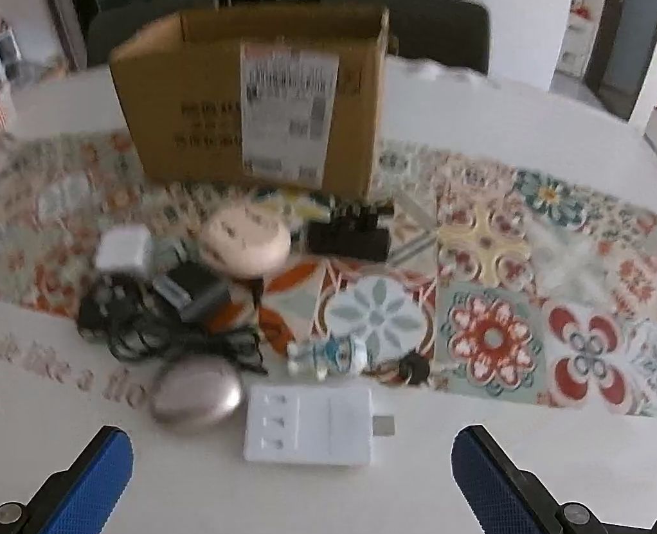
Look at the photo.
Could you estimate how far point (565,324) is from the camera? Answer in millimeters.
290

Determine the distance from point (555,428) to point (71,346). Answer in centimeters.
37.8

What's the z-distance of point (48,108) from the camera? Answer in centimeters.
58.7

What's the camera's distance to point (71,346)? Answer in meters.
0.267

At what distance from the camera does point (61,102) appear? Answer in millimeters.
596

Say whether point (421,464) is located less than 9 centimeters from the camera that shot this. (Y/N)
N

